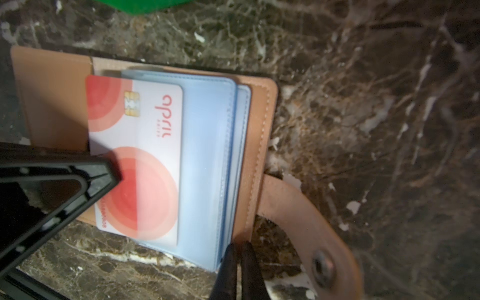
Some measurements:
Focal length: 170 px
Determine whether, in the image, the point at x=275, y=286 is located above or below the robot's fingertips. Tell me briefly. The point at x=275, y=286 appears below the robot's fingertips in the image.
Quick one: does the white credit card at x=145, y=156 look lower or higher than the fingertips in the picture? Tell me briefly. In the picture, the white credit card at x=145, y=156 appears higher than the fingertips.
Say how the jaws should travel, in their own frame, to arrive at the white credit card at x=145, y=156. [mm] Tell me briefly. The fingertips need to go 48mm left, 49mm up and 14mm forward.
